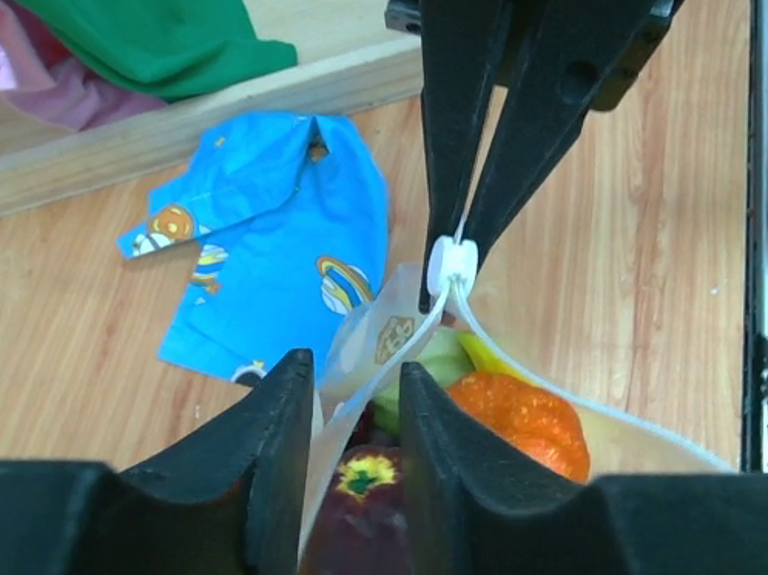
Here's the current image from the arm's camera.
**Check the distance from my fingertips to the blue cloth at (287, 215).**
32.7 cm.

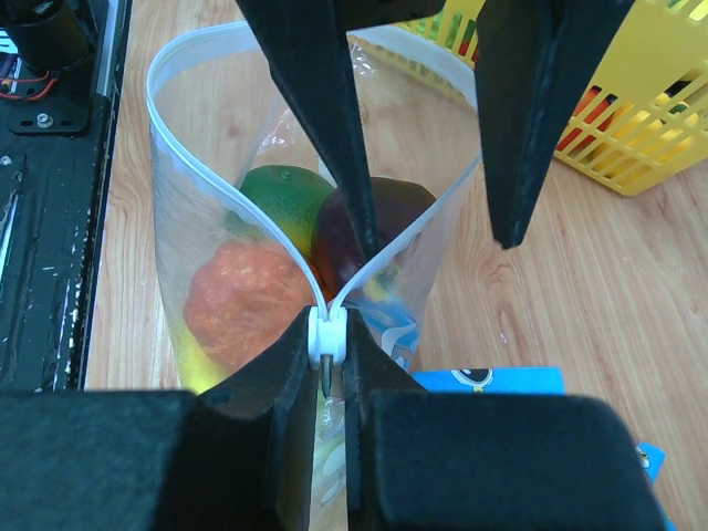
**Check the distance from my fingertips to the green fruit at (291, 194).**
11.6 cm.

